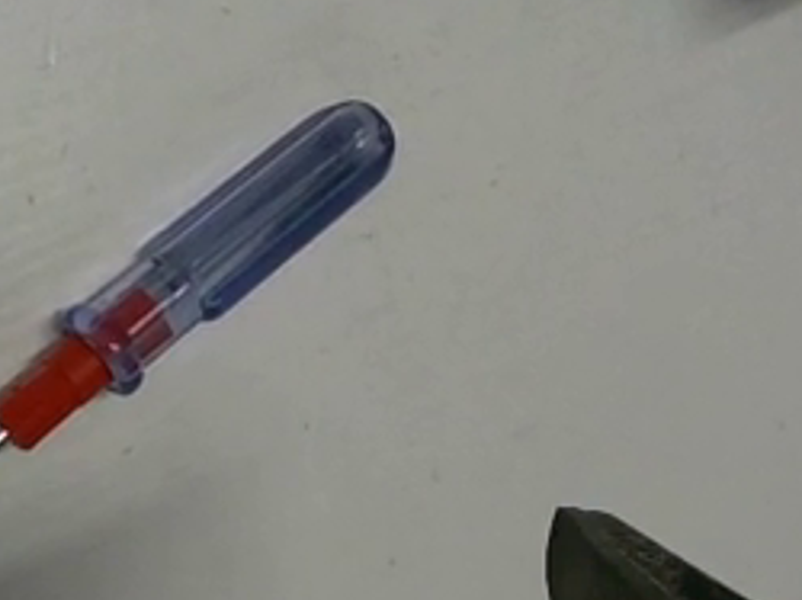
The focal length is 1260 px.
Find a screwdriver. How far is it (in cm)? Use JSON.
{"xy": [190, 274], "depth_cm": 25.0}
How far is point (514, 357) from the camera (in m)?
0.316
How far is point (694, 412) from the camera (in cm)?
35.4
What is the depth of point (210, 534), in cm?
27.8
